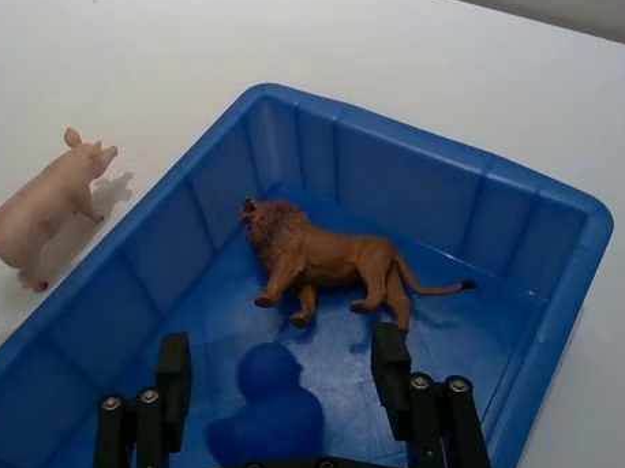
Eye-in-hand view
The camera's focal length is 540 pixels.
[request] Which one's nearer, the spot at pixel (535, 345) or the pig at pixel (42, 212)?
[reply] spot at pixel (535, 345)
[request] Which one's nearer, the lion at pixel (330, 259) or the blue toy at pixel (264, 410)?
[reply] blue toy
[request] Which one's nearer, the spot at pixel (445, 360) or the spot at pixel (2, 419)?
[reply] spot at pixel (2, 419)
[request] Which one's nearer, the spot at pixel (617, 63) or the spot at pixel (408, 234)?
[reply] spot at pixel (408, 234)
[request] Which one's nearer, the spot at pixel (530, 88) or the spot at pixel (274, 109)?
[reply] spot at pixel (274, 109)
[request] Length of the straight line joining the lion at pixel (330, 259) and the pig at pixel (42, 212), in centimetres?
[reply] 15.8
